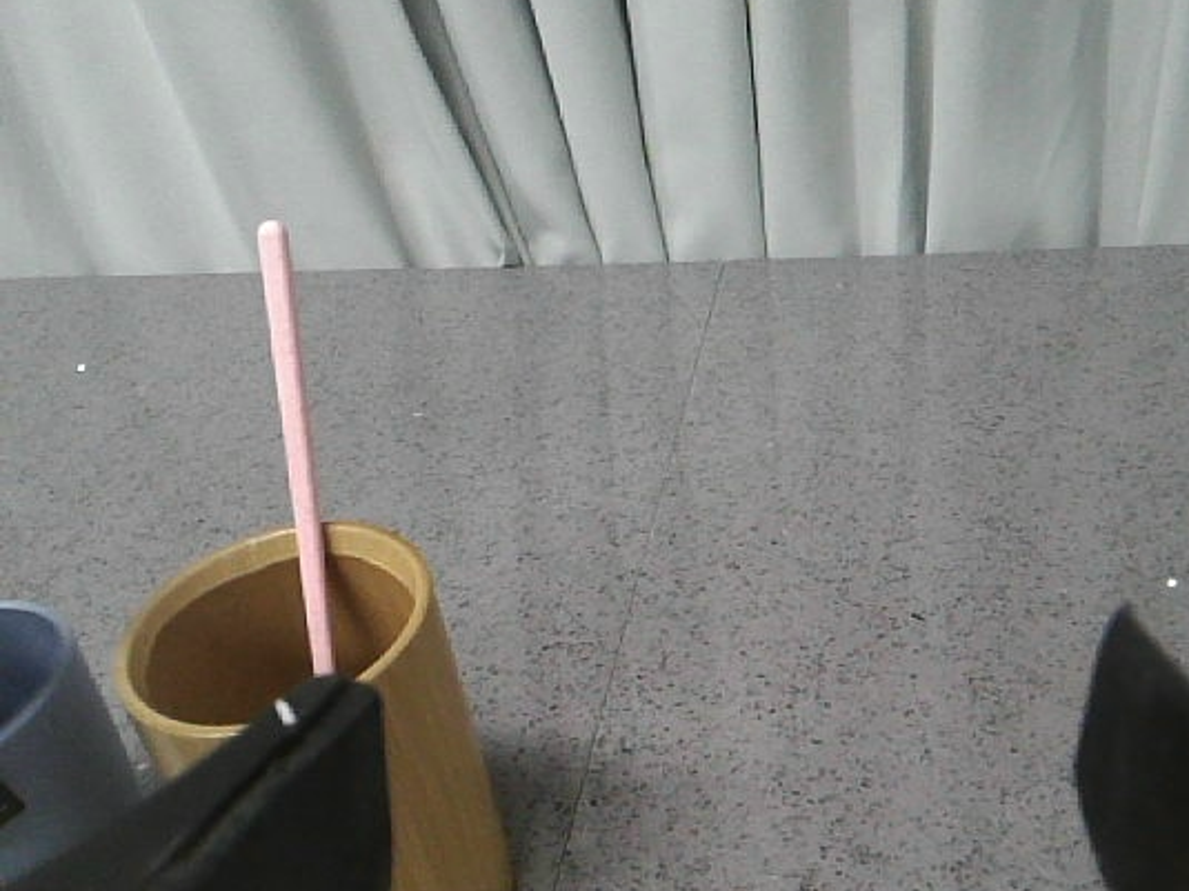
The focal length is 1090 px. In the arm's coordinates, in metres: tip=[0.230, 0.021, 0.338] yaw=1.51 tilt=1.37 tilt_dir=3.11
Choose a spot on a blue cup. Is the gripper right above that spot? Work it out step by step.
Blue cup: pixel (67, 772)
Spot straight below the gripper: below the picture
Gap right in the picture ≈ -0.209 m
Gap up in the picture ≈ 0.139 m
Picture right, in the arm's axes = (cos(yaw), sin(yaw)) = (cos(1.51), sin(1.51)) = (0.061, 0.998)
Picture up, in the arm's axes = (-sin(yaw), cos(yaw)) = (-0.998, 0.061)
Move = gap right × picture right + gap up × picture up = -0.209 × (0.061, 0.998) + 0.139 × (-0.998, 0.061) = (-0.151, -0.200) m
Target = tip + move = (0.230, 0.021) + (-0.151, -0.200) = (0.079, -0.179) m
Length of the move = √((-0.151)² + (-0.200)²) = 0.251 m
Lined up (within 0.02 m)? 0.251 ≥ 0.02, so no
